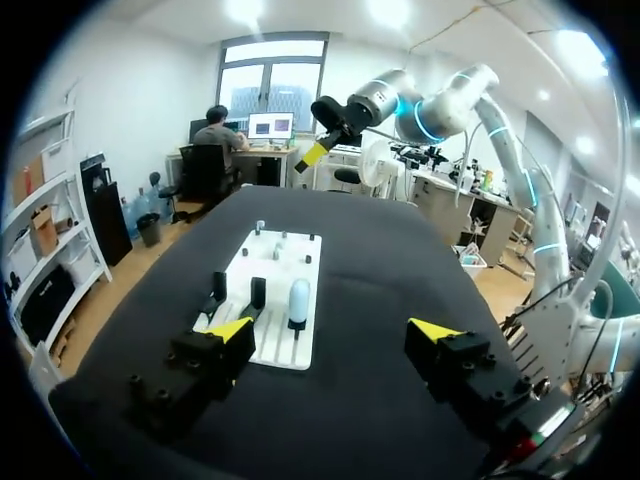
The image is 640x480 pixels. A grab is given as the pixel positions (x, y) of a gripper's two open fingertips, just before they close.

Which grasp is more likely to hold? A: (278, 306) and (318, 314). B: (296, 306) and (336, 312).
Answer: A

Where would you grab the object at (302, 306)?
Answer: [[279, 308], [316, 312]]

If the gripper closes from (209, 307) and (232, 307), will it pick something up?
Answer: No

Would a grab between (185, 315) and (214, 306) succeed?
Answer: No

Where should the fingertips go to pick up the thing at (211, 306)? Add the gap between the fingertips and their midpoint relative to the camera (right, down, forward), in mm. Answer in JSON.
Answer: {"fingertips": [[196, 300], [243, 286]], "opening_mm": 75, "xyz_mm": [-158, 71, 269]}

